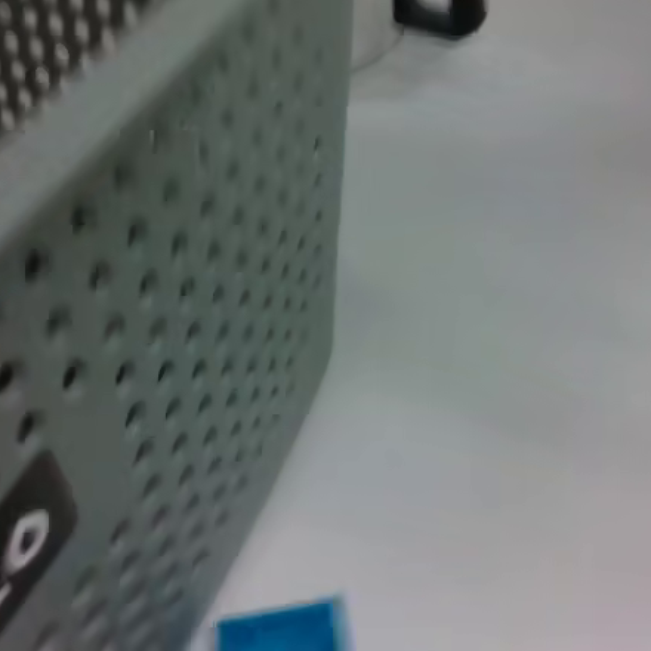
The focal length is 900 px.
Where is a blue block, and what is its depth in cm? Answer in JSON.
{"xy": [281, 631], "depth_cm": 22.7}
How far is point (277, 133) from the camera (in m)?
0.18
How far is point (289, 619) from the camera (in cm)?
22.9
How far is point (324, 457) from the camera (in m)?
0.27
